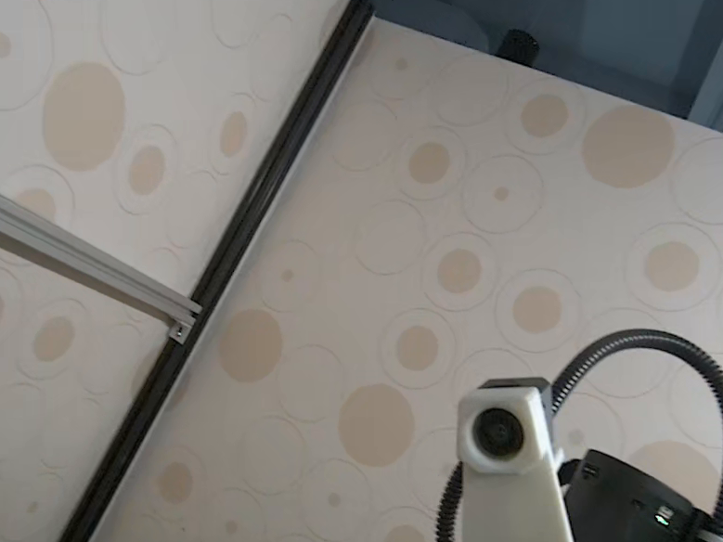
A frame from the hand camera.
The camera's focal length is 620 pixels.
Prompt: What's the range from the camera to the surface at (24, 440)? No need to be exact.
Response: around 74 cm

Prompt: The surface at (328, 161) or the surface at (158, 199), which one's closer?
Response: the surface at (158, 199)

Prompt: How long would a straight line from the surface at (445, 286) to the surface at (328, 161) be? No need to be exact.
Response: around 26 cm

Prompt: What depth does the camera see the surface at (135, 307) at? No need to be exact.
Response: around 83 cm

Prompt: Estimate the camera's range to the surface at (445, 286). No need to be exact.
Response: around 85 cm

